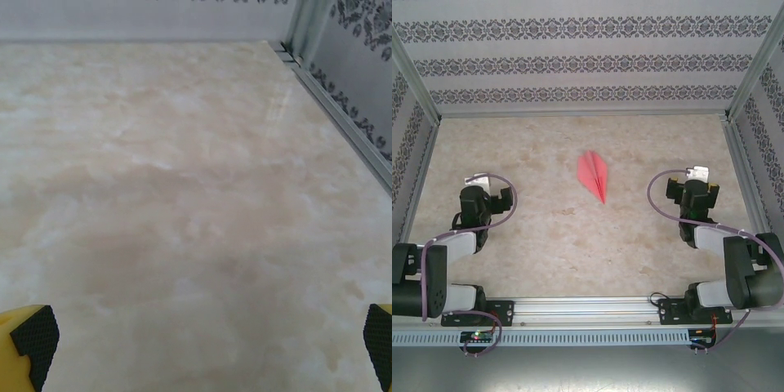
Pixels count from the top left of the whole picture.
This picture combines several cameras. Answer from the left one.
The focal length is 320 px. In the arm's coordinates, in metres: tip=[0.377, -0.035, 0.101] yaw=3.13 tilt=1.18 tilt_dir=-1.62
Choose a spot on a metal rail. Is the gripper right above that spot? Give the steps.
Metal rail: pixel (374, 155)
Spot straight below the gripper: (193, 390)
Offset right in the image ≈ 0.172 m
Offset up in the image ≈ 0.205 m
Image right, in the arm's axes = (cos(yaw), sin(yaw)) = (cos(3.13), sin(3.13)) = (-1.000, 0.012)
Image up, in the arm's axes = (-sin(yaw), cos(yaw)) = (-0.012, -1.000)
Move = offset right × image right + offset up × image up = 0.172 × (-1.000, 0.012) + 0.205 × (-0.012, -1.000) = (-0.174, -0.203) m
New position = tip + move = (0.377, -0.035) + (-0.174, -0.203) = (0.203, -0.238) m
Distance to move = √((-0.174)² + (-0.203)²) = 0.267 m
Lined up (within 0.02 m)? 0.267 ≥ 0.02, so no
